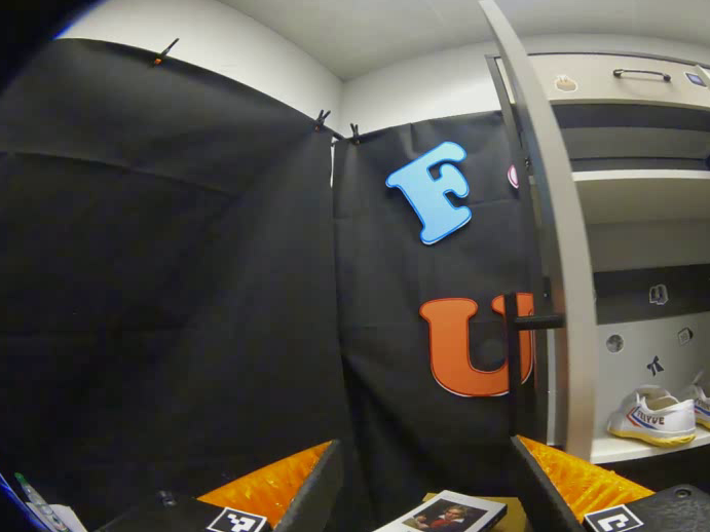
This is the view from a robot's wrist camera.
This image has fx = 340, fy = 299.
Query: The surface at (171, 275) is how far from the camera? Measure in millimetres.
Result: 629mm
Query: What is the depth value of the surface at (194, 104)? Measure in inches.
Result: 26.0in
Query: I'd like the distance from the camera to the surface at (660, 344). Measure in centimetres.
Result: 42.6cm
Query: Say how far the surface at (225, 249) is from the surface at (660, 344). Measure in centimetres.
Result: 98.8cm
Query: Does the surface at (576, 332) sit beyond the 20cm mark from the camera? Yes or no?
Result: no
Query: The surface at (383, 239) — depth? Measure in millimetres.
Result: 1013mm
